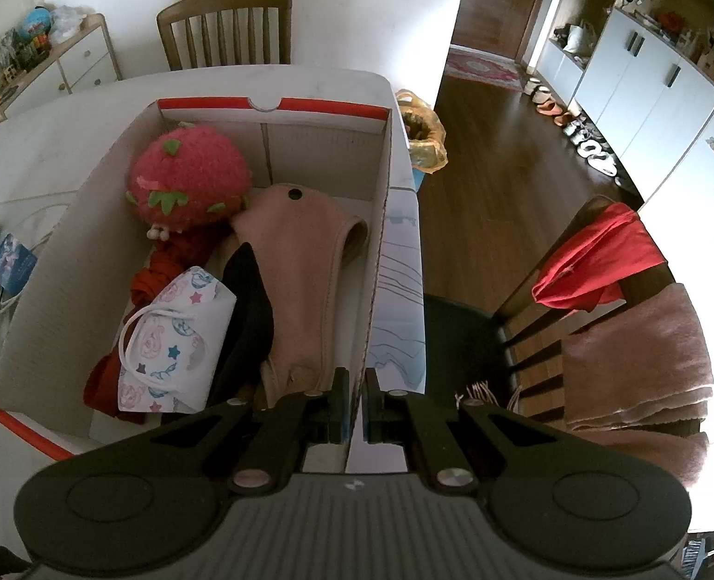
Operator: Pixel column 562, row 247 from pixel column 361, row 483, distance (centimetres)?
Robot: Around 47.4 cm, point to point.
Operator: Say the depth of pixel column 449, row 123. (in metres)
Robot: 1.657 m, roughly.
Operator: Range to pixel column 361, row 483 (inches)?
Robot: It's roughly 2.2 in from the lens.
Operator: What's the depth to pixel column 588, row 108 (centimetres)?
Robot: Close to 164.1 cm.
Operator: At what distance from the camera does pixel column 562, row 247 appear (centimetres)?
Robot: About 42.1 cm.
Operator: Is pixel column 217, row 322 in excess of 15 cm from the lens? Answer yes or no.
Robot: yes
